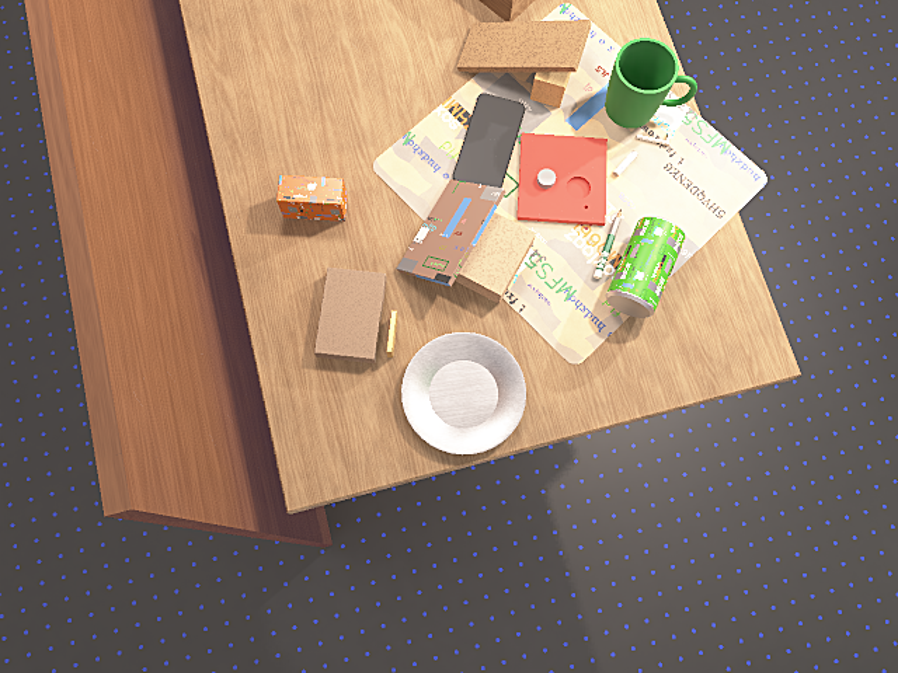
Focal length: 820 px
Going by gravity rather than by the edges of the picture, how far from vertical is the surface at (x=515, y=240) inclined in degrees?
90
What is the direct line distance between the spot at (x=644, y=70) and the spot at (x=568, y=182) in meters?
0.191
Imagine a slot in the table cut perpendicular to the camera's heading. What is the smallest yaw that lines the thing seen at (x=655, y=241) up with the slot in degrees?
65
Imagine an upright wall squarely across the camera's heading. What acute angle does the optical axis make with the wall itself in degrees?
15
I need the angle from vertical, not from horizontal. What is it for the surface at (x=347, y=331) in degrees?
90
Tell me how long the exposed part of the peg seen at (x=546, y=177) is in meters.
0.011
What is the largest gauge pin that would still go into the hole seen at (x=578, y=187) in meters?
0.034
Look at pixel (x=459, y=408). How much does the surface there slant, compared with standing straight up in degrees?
90
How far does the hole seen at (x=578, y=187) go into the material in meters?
0.006
